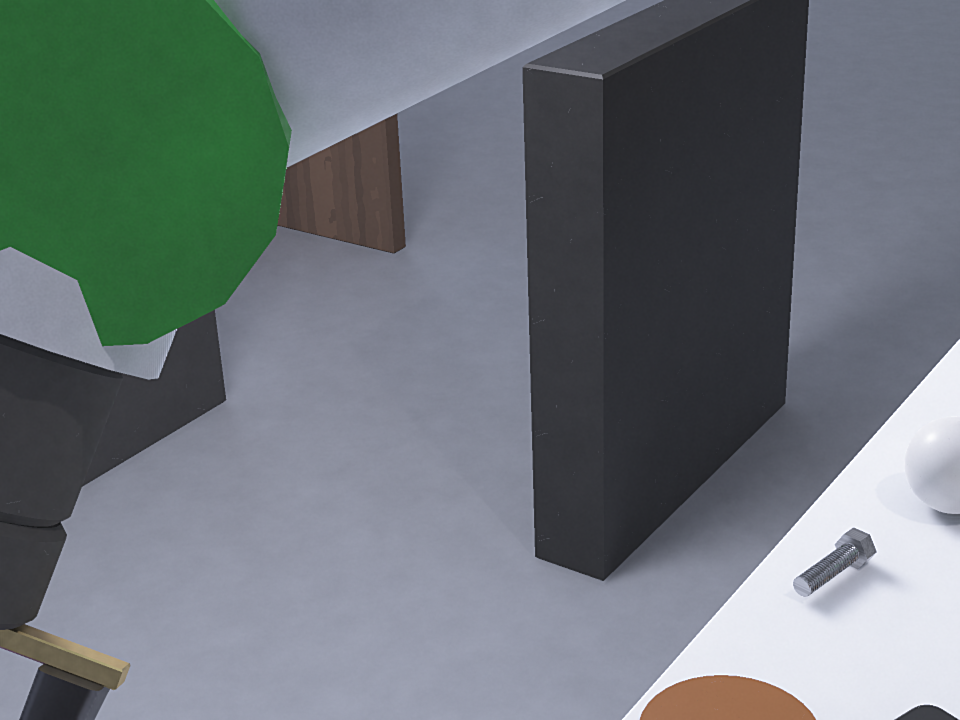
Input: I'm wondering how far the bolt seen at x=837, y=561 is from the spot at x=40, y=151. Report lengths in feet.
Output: 1.9ft
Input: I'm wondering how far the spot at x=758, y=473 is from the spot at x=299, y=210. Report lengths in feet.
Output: 4.4ft
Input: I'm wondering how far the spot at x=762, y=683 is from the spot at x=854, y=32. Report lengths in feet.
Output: 13.6ft
